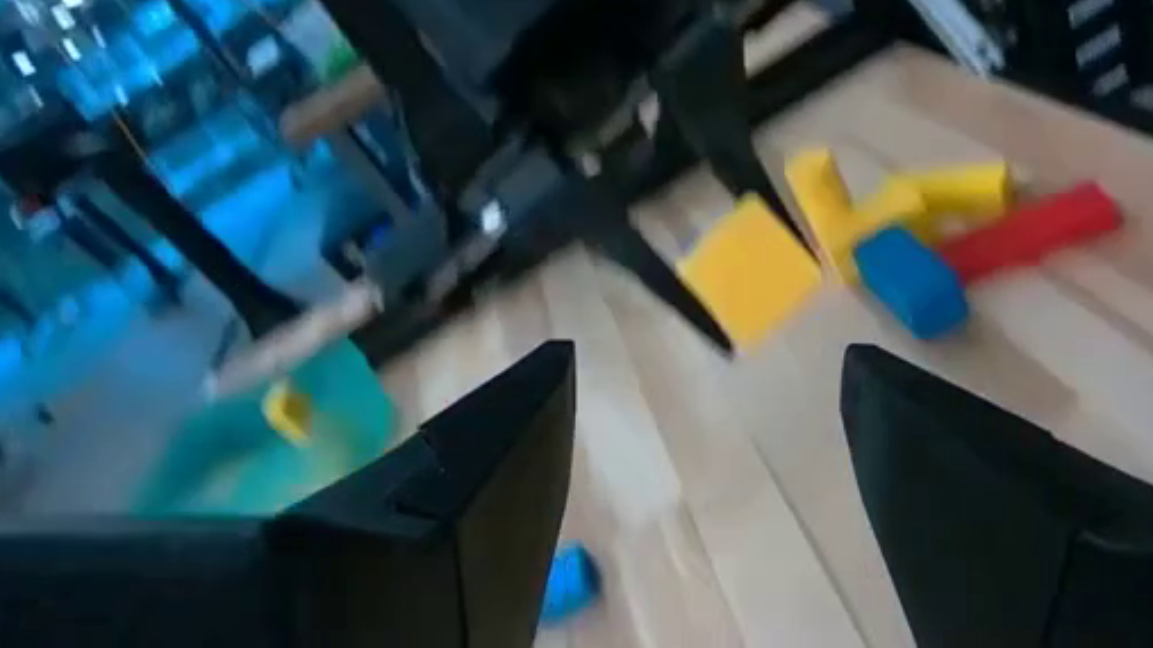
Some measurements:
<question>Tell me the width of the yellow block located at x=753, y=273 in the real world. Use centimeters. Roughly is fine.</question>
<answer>Around 3 cm, I'd say.</answer>
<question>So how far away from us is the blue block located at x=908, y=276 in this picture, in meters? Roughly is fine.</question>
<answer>The blue block located at x=908, y=276 sits about 0.37 m away.</answer>
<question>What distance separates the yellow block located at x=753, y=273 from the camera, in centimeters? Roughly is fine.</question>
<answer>Roughly 20 cm from the viewpoint.</answer>
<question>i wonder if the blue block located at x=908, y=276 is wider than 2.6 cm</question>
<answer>Yes</answer>
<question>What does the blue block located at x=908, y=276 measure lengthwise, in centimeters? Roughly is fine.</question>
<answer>It comes to about 6 cm.</answer>
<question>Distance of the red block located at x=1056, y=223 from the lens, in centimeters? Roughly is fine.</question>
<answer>Roughly 37 cm from the viewpoint.</answer>
